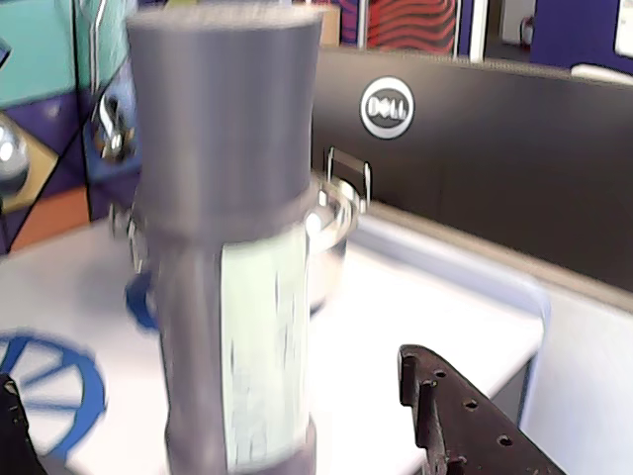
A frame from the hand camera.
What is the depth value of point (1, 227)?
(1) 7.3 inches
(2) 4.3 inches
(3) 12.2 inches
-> (3) 12.2 inches
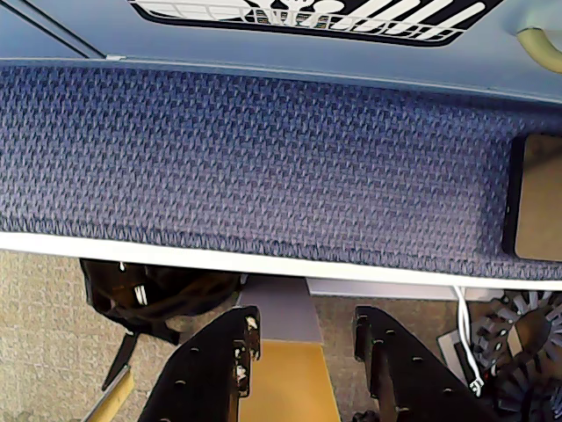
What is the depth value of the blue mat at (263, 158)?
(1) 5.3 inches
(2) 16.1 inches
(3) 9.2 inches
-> (3) 9.2 inches
